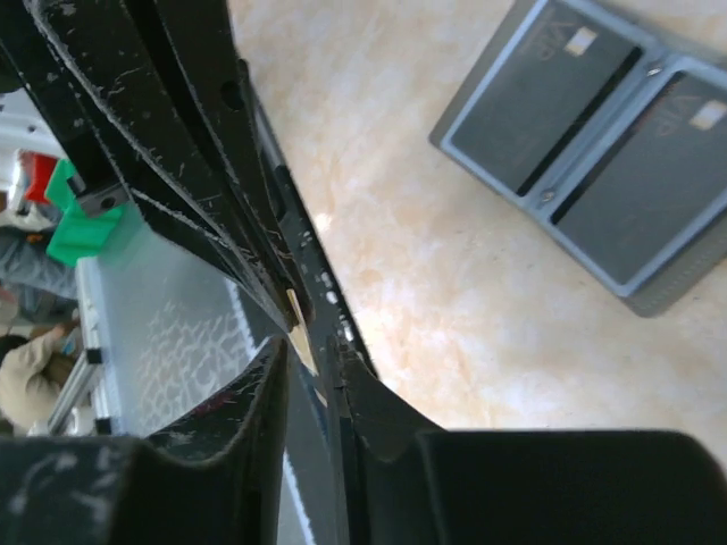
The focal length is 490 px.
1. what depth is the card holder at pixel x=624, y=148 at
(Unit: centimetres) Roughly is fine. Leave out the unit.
24
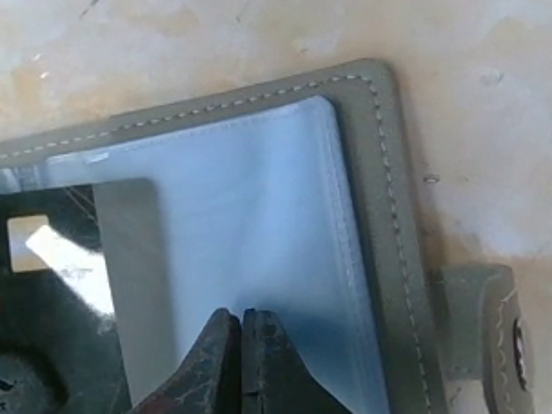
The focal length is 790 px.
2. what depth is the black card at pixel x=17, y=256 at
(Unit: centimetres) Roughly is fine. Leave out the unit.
17
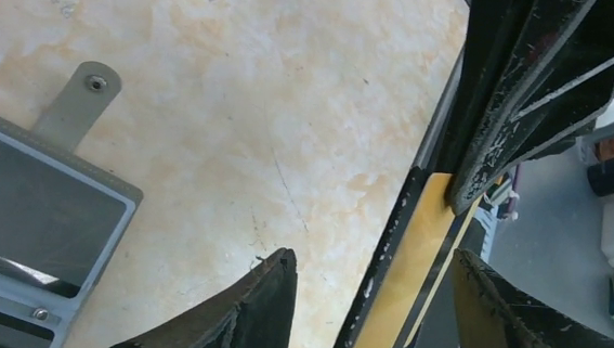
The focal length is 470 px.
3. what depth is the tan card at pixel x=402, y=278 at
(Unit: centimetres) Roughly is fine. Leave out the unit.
17
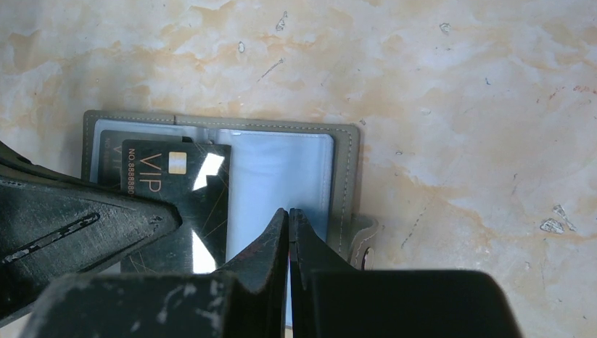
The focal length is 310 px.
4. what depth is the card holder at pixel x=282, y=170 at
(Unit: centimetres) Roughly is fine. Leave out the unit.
16
